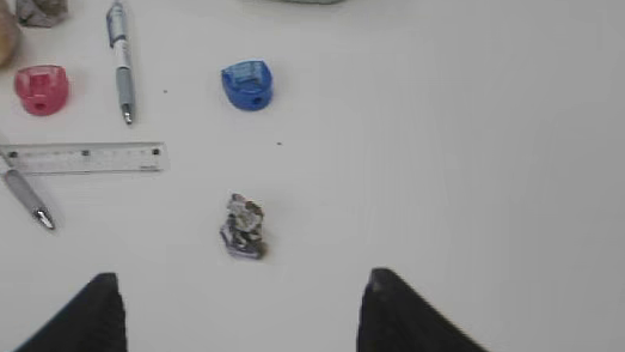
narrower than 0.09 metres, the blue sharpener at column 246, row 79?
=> Yes.
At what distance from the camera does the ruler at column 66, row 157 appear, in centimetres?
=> 42.2 centimetres.
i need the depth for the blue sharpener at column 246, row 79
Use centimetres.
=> 44.4 centimetres.
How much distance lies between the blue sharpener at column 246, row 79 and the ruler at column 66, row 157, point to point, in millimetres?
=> 144 millimetres.
